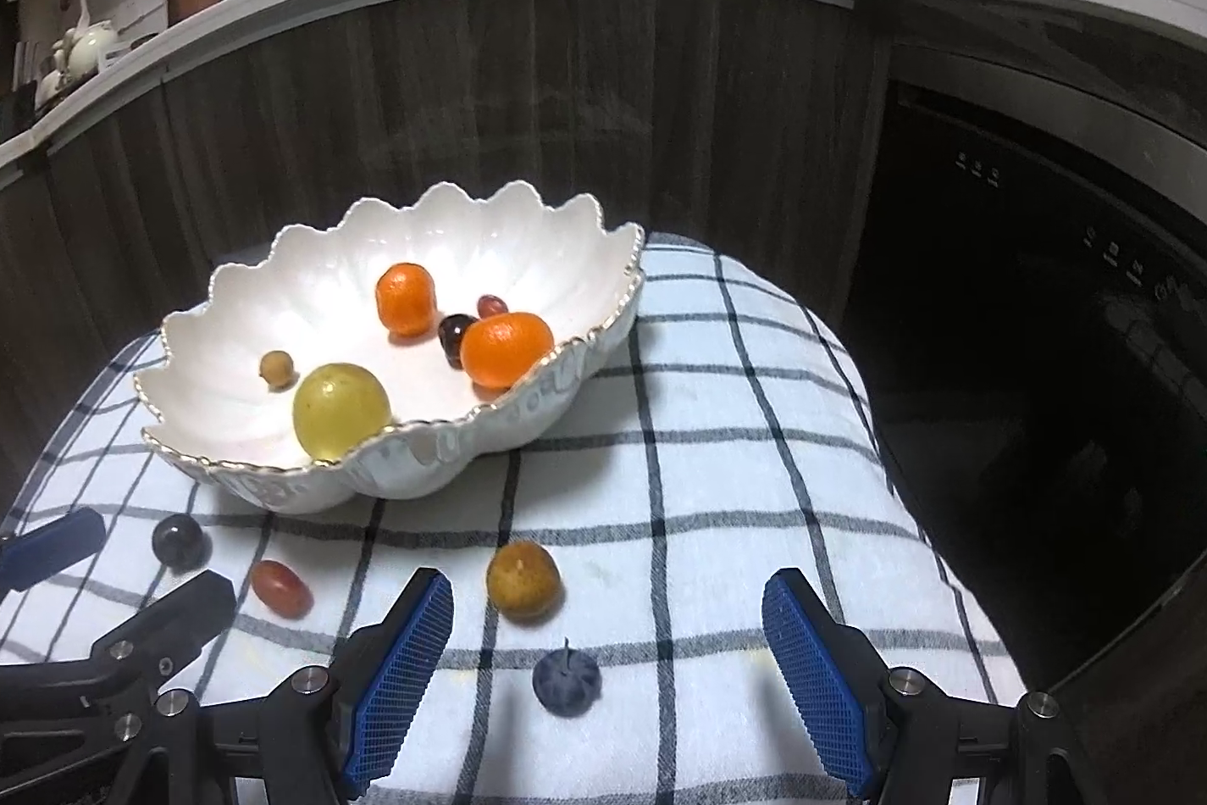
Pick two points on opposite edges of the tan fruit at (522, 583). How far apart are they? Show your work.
True size ≈ 2.6 cm
Edges: (489, 601), (557, 566)
Size in the image = √((557 − 489)² + (601 − 566)²) = 76 px
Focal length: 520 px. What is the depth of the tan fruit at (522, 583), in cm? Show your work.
Distance from the camera = focal length × true size ÷ size in the image = 520 × 2.6 ÷ 76 = 17.8 cm
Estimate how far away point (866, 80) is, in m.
0.51
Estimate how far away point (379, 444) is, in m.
0.15
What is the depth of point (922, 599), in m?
0.17
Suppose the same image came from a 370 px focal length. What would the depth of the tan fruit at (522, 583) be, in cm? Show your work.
Distance from the camera = focal length × true size ÷ size in the image = 370 × 2.6 ÷ 76 = 12.7 cm
